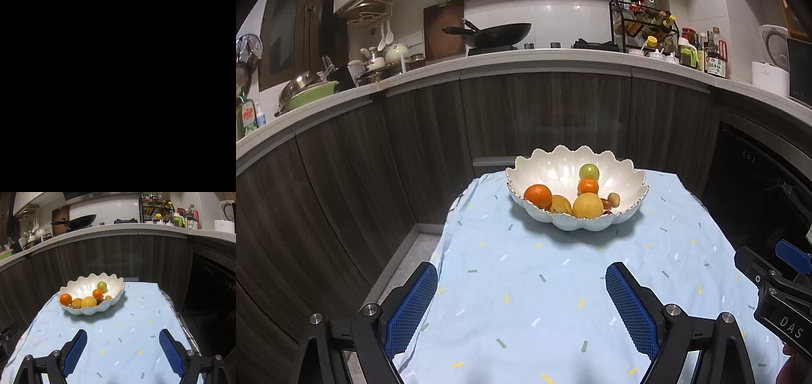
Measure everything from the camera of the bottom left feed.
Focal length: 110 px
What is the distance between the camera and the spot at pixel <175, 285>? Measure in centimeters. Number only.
77.9
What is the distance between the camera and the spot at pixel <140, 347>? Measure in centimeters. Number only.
23.8
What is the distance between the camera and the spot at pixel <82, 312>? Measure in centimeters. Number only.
33.8
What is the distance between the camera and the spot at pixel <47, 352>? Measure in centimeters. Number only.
22.5
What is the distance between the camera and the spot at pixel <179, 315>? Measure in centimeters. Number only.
86.1
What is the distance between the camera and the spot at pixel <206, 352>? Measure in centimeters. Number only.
40.8
